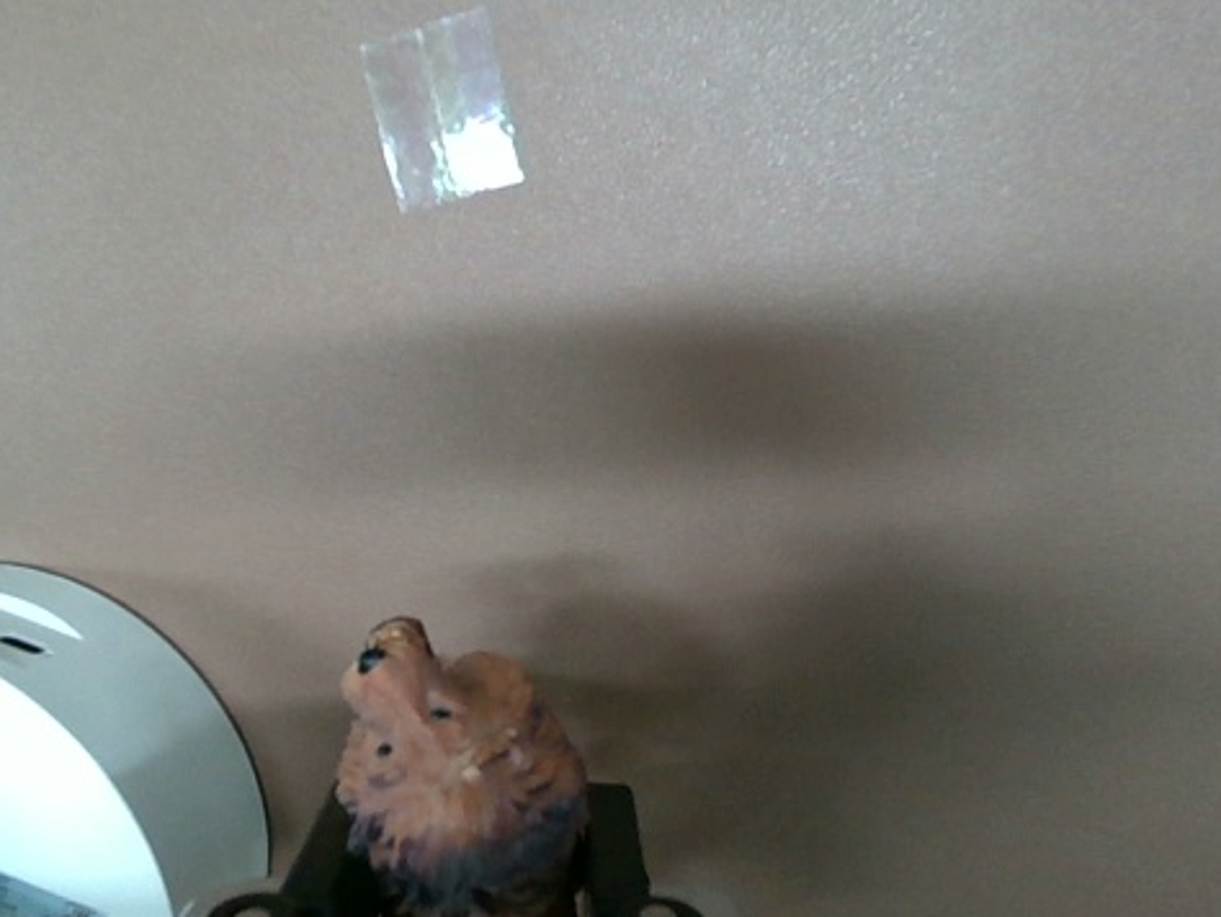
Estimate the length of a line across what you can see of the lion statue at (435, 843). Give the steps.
Actual size ≈ 3.2 cm
Opposite edges: (349, 843), (578, 843)
Size in pixels = 578 − 349 = 229 px
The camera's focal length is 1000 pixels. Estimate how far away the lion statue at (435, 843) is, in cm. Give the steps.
Distance = focal length × actual size / size in pixels = 1000 × 3.2 / 229 = 14.0 cm
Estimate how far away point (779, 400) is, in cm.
17.2
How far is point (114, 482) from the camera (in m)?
0.199
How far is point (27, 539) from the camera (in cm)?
20.6
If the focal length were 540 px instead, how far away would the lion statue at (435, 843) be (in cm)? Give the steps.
Distance = focal length × actual size / size in pixels = 540 × 3.2 / 229 = 7.5 cm
